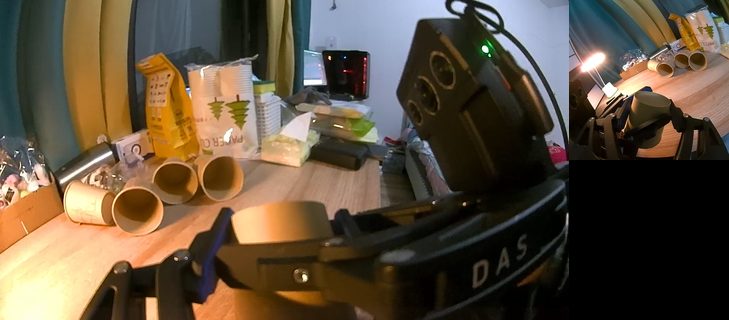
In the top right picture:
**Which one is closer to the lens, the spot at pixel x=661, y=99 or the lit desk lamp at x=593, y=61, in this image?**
The spot at pixel x=661, y=99 is the nearer one.

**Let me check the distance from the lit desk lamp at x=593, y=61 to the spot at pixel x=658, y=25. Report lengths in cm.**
Straight line: 48.3 cm.

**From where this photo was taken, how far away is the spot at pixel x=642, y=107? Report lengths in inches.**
Roughly 3.2 in from the viewpoint.

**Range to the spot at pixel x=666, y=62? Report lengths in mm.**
It's roughly 298 mm from the lens.

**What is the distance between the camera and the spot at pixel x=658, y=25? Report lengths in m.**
0.422 m, roughly.

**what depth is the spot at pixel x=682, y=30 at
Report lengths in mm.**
It's 341 mm away.

